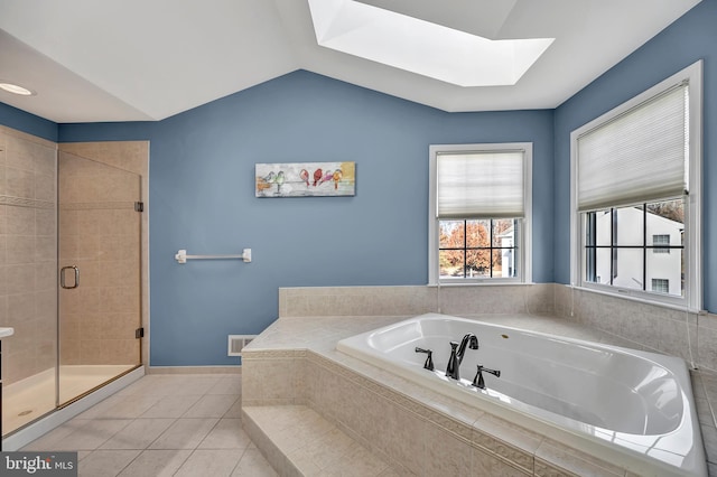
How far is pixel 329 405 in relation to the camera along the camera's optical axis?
150 cm

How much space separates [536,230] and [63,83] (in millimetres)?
3539

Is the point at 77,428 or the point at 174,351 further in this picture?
the point at 174,351

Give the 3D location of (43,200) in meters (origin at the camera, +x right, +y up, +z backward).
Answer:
(-2.44, 0.29, -2.20)

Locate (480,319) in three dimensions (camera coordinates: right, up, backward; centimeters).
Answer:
(97, -65, -226)

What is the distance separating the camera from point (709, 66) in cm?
130

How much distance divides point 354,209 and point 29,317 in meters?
2.58

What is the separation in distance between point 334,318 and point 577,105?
8.17 feet

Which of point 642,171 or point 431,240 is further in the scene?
point 431,240

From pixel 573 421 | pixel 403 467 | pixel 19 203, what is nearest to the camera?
pixel 573 421

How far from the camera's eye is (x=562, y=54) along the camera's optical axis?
1.68m

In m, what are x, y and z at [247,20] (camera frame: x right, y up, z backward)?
(-0.71, 1.38, -1.79)

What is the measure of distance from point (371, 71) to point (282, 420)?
2.37m

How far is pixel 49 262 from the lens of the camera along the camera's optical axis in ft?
6.97

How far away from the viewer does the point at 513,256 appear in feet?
8.14

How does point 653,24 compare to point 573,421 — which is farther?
point 653,24

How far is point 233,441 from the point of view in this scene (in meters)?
1.58

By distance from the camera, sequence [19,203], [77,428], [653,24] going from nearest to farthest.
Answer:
[653,24] → [77,428] → [19,203]

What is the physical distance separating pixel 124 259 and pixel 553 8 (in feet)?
11.0

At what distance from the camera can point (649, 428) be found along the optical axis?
109 centimetres

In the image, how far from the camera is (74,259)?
2.19 metres

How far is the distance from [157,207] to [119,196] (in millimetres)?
316

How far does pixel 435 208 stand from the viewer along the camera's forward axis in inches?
94.5
